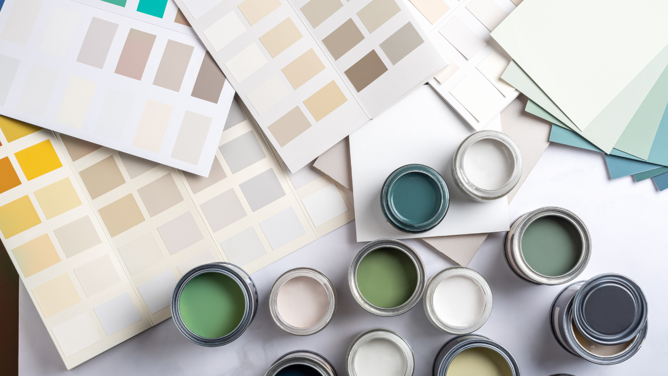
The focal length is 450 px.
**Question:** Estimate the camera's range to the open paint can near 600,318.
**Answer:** It's roughly 35.9 centimetres from the lens.

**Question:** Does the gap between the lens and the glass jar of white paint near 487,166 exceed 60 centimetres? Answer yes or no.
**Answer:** No.

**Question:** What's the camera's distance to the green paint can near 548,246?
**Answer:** 37.7 centimetres from the camera.

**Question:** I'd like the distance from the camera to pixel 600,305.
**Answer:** 36.0 centimetres, roughly.

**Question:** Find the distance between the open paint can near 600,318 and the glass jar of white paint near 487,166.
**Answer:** About 15.0 centimetres.

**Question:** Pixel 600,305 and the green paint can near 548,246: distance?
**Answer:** They're about 5.8 centimetres apart.

